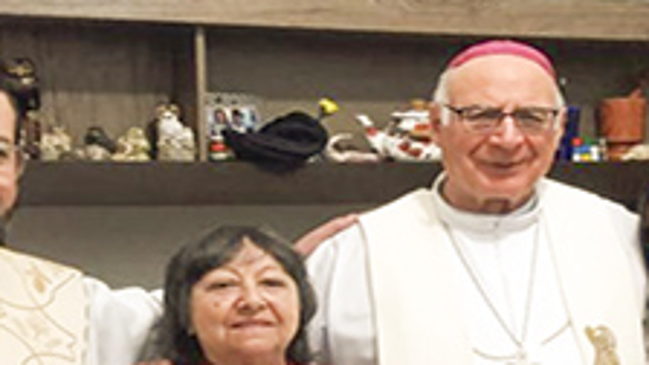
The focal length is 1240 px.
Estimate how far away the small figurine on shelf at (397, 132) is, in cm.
330.3
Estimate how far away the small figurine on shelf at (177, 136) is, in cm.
301.6
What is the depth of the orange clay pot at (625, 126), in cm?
355.7
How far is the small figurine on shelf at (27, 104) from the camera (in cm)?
293.6
